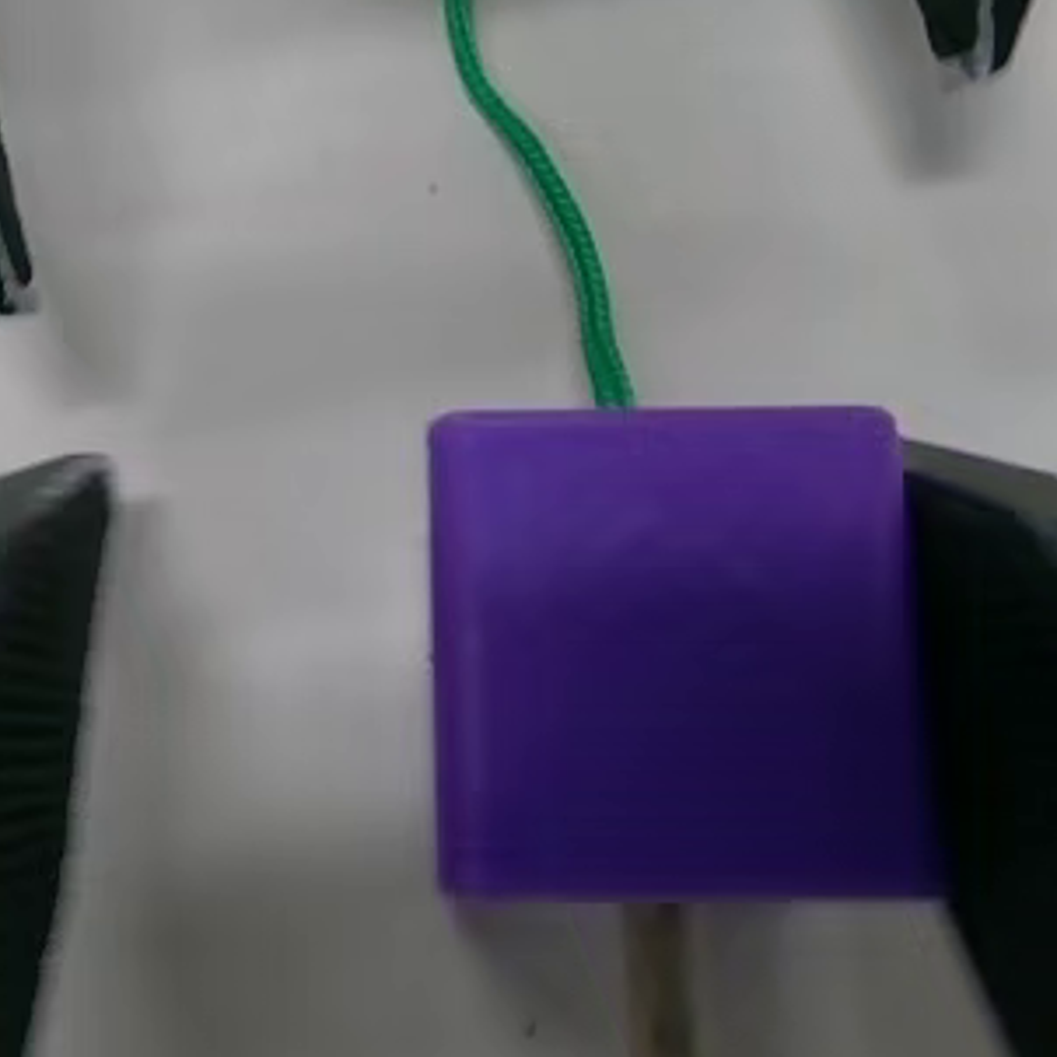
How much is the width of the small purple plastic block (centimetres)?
2.9 cm

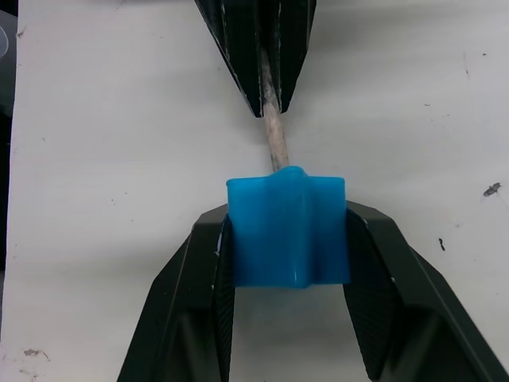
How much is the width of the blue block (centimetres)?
2.9 cm

